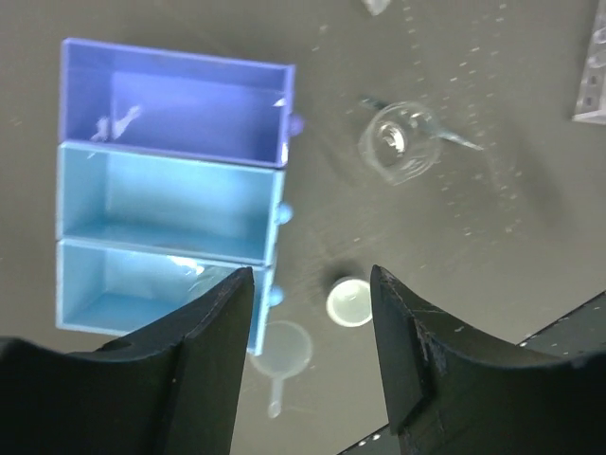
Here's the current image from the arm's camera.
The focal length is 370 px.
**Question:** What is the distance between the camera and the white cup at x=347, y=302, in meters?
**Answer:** 0.342 m.

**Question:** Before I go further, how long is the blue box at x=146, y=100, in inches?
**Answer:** 6.7 in.

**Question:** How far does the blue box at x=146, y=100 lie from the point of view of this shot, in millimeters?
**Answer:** 337 mm.

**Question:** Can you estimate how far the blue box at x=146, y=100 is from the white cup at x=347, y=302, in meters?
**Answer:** 0.263 m.

